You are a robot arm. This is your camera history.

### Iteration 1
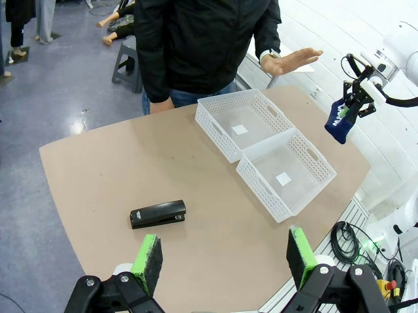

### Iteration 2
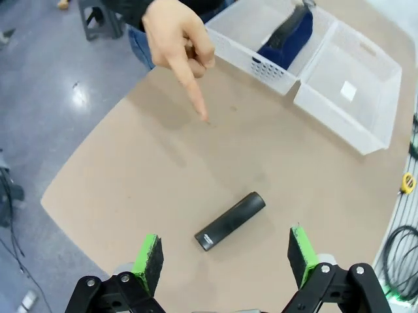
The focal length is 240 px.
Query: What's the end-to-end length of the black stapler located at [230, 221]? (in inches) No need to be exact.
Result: 4 inches
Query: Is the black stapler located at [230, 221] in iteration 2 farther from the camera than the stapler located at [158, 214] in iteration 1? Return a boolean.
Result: False
